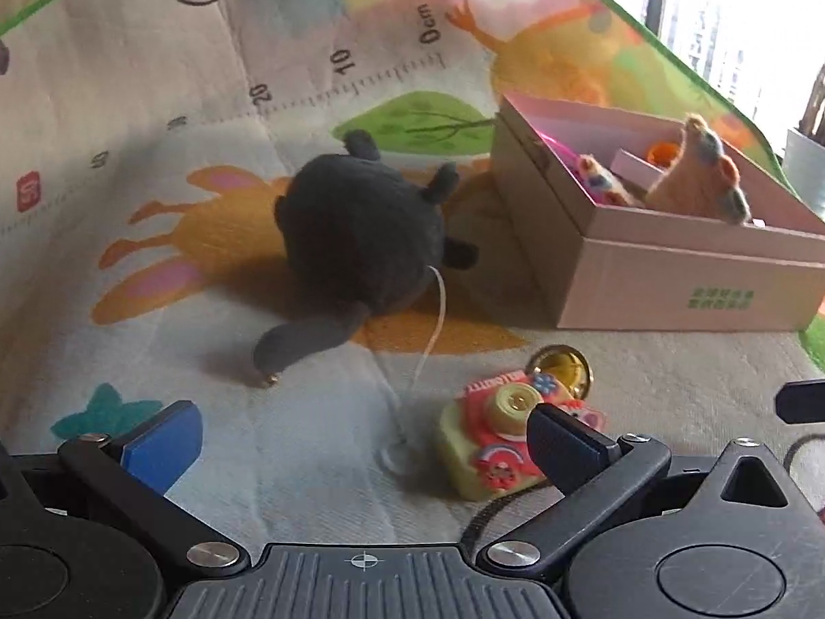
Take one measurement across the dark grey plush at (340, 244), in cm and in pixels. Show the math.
True size ≈ 7.9 cm
Opposite edges: (297, 172), (383, 314)
Size in the image = sqrt((383 - 297)^2 + (314 - 172)^2) = 166 px
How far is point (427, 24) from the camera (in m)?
0.506
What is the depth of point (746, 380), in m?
0.210
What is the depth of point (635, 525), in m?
0.059
